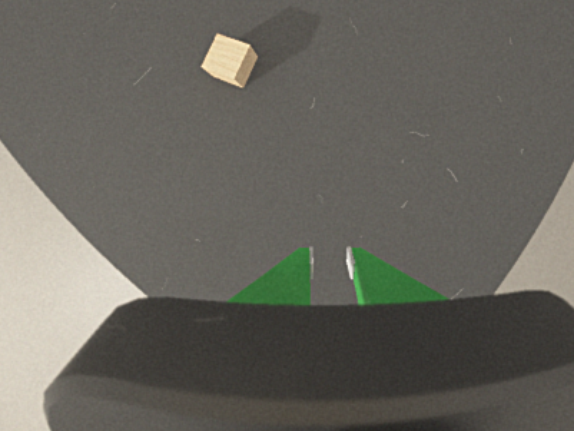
<question>What's the camera's distance to pixel column 325, row 96?
a) 64 millimeters
b) 123 millimeters
c) 235 millimeters</question>
<answer>c) 235 millimeters</answer>
<question>Taking depth into account, what's the distance between pixel column 172, row 175 and the cube at column 229, row 60?
a) 94 millimeters
b) 168 millimeters
c) 302 millimeters</question>
<answer>a) 94 millimeters</answer>
<question>What is the depth value of the cube at column 229, row 60?
a) 1292 millimeters
b) 712 millimeters
c) 216 millimeters
d) 393 millimeters</question>
<answer>c) 216 millimeters</answer>
<question>Give me the direct distance from pixel column 464, row 16 to pixel column 279, row 36.
a) 85 millimeters
b) 139 millimeters</question>
<answer>b) 139 millimeters</answer>
<question>depth of pixel column 508, row 131
a) 331 millimeters
b) 147 millimeters
c) 221 millimeters</question>
<answer>c) 221 millimeters</answer>
<question>What's the depth to pixel column 461, row 95?
a) 1266 millimeters
b) 223 millimeters
c) 397 millimeters
d) 709 millimeters</question>
<answer>b) 223 millimeters</answer>
<question>How far from the camera would you say pixel column 279, row 36 is?
a) 234 millimeters
b) 428 millimeters</question>
<answer>a) 234 millimeters</answer>
